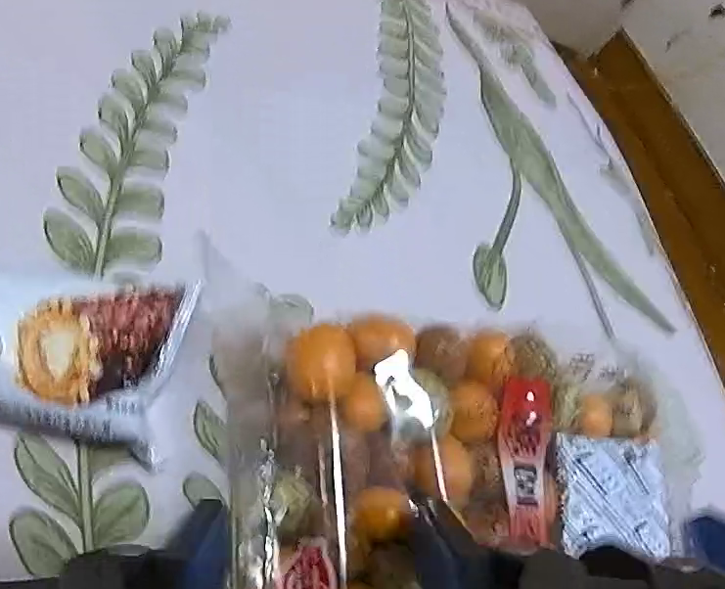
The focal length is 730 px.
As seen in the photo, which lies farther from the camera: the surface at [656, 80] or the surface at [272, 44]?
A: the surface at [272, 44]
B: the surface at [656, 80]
B
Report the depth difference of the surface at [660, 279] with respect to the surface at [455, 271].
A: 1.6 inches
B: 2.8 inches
B
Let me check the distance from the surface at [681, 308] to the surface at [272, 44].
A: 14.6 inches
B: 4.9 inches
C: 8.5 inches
C
